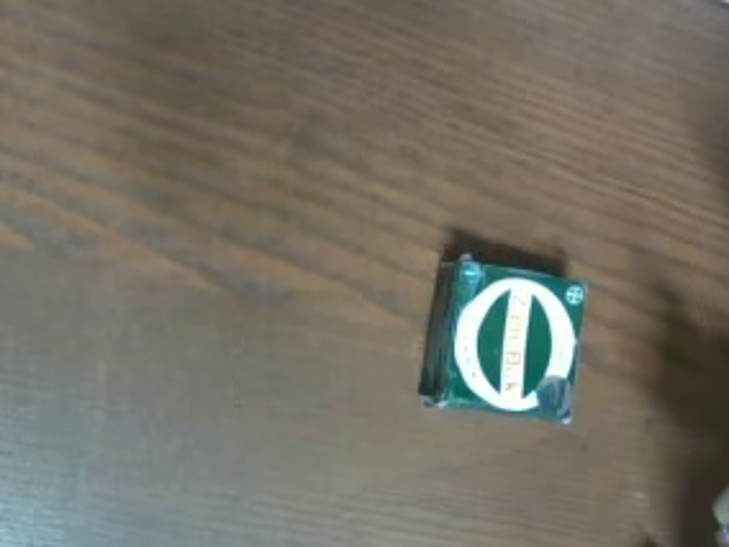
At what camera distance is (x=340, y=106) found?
371mm

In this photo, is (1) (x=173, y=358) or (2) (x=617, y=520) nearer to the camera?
(1) (x=173, y=358)

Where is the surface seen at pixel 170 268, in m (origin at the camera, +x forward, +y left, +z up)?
(0.345, 0.080, 0.002)

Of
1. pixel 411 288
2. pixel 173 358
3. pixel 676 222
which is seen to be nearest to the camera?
pixel 173 358

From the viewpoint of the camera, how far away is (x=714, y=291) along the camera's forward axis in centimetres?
41.7

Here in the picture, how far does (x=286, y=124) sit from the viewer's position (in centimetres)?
36.4

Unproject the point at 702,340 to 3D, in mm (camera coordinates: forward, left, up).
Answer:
(412, -168, -33)

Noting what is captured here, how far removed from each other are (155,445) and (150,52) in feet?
0.533

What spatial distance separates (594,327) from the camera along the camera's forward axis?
396 millimetres

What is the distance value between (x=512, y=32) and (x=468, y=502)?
21.9 cm

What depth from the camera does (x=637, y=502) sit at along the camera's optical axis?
0.396m

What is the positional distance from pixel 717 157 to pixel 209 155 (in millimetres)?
255

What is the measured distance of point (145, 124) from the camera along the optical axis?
347 millimetres

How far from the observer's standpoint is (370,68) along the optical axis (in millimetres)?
376

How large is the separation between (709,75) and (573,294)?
15.0cm

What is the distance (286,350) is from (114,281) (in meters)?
0.076

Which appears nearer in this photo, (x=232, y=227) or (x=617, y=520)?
(x=232, y=227)

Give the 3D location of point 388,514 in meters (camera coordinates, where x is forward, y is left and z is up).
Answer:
(0.362, -0.011, -0.106)

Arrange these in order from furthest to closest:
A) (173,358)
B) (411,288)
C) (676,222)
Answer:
(676,222), (411,288), (173,358)

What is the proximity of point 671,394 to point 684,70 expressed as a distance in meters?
0.163

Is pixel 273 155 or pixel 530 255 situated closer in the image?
pixel 273 155

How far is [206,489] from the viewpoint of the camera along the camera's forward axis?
1.122 feet

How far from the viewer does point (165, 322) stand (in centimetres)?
34.3
